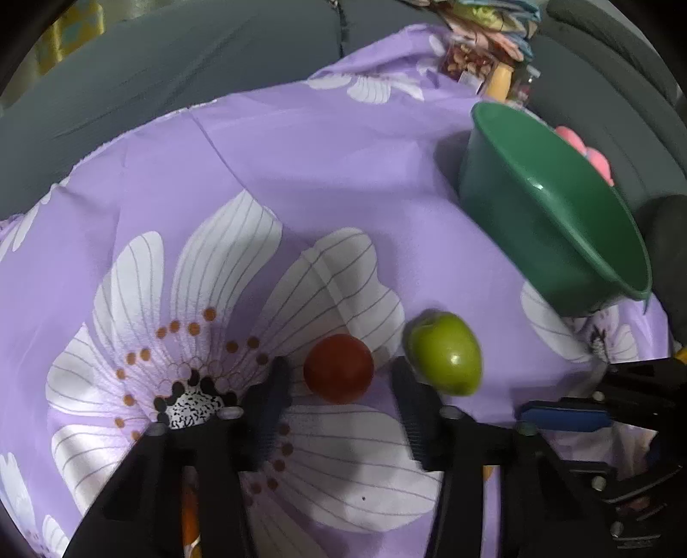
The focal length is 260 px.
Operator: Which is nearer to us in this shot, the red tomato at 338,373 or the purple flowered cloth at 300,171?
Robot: red tomato
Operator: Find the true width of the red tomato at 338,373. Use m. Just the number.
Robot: 0.03
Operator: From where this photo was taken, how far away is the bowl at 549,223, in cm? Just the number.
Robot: 10
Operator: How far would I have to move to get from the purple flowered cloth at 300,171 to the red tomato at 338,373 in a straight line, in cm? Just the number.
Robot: 16
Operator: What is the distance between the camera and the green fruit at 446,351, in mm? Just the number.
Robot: 109
